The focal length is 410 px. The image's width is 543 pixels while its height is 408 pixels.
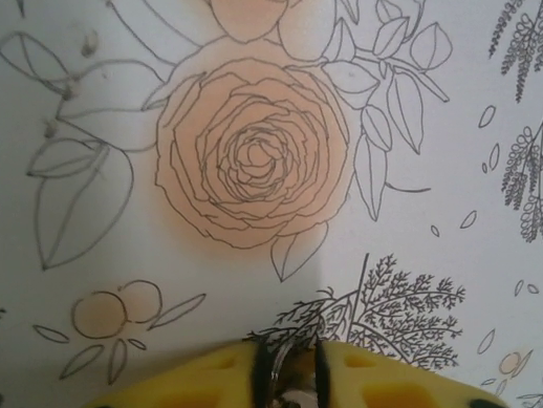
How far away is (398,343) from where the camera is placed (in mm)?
104

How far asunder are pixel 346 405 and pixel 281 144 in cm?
4.8

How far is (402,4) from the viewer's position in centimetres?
7.9

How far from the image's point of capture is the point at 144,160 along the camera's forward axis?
0.075m

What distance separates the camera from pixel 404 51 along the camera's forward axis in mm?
82

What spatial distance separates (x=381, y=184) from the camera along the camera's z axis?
0.089 metres

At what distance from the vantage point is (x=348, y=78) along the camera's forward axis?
80mm

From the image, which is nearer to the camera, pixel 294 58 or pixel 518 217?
pixel 294 58

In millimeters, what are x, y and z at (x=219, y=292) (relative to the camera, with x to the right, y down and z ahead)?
(-11, 19, 86)

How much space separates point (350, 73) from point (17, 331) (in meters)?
0.081

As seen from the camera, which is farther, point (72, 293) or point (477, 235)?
point (477, 235)

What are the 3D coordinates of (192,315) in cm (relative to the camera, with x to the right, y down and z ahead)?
(-1.7, 2.3, 8.6)

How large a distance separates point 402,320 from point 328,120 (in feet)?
0.181

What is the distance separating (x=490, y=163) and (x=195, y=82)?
2.76 inches

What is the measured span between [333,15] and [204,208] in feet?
0.144

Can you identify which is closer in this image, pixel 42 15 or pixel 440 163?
pixel 42 15

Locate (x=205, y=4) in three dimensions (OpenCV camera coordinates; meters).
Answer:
(-0.011, -0.034, 0.070)

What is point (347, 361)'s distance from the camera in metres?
0.079

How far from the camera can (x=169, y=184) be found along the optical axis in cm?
7.7

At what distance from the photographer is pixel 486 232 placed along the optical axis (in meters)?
0.101

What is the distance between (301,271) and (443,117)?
46 millimetres
